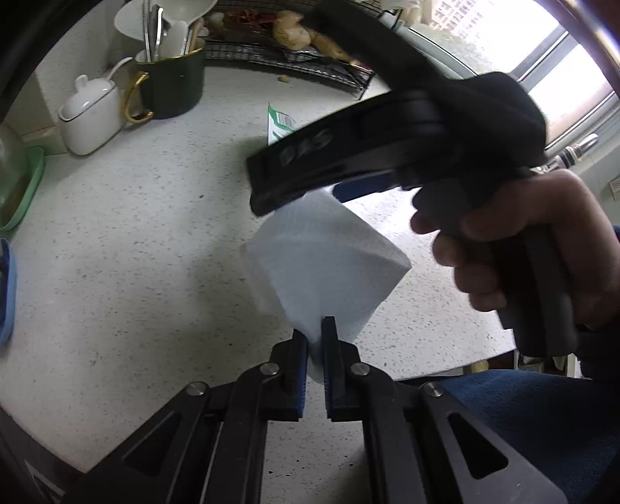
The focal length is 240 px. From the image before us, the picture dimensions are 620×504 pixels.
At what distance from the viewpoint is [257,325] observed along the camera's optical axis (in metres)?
0.179

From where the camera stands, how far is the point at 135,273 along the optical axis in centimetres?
15.7

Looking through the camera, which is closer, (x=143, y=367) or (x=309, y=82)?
(x=143, y=367)

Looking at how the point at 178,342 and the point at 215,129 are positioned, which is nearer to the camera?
the point at 178,342

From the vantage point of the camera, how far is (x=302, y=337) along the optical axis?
0.327 feet

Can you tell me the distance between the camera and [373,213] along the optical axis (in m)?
0.254

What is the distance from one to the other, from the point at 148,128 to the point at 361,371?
0.318m

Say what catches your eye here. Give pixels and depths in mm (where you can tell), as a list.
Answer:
- white paper towel [329, 264]
- bench [116, 240]: 157 mm

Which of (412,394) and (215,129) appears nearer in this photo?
(412,394)

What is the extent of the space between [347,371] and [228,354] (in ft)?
0.403

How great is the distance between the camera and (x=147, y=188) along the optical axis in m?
0.181

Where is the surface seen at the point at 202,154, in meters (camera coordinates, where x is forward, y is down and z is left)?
(0.212, -0.112, 0.116)

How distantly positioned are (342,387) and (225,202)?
0.617ft

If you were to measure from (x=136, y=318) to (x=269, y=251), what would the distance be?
135 millimetres

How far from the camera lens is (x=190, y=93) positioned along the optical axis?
7.93 inches

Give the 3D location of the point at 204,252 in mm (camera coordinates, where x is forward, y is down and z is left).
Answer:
(183, -7, 91)

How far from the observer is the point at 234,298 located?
0.590 ft

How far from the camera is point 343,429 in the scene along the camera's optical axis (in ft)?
0.551
